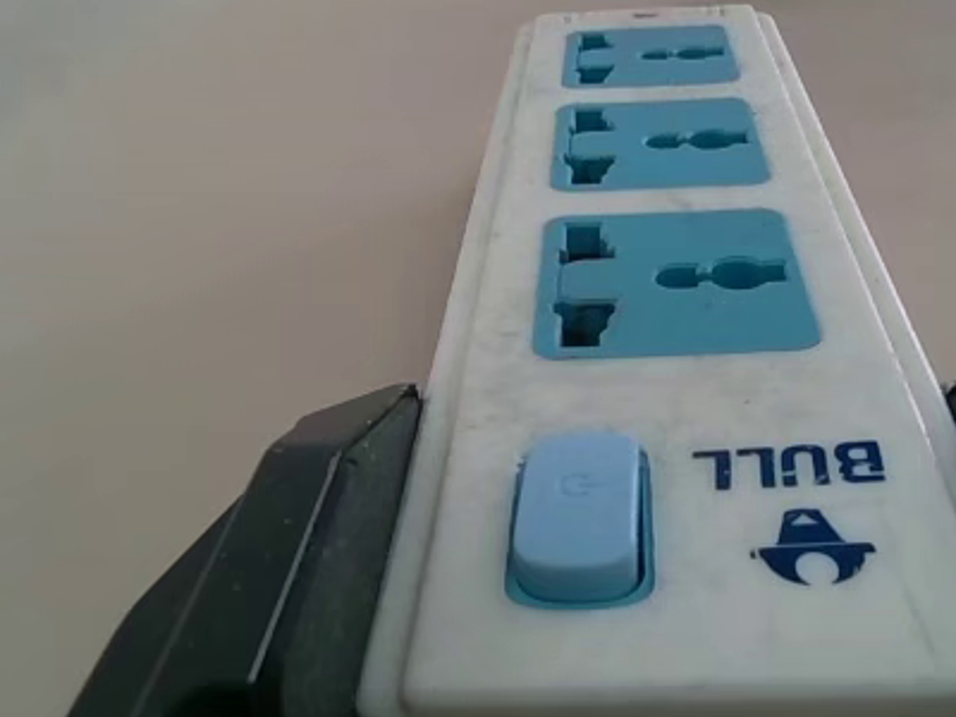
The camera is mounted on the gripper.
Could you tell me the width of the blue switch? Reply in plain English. Probably around 11mm.
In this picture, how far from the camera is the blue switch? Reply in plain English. Looks like 81mm.
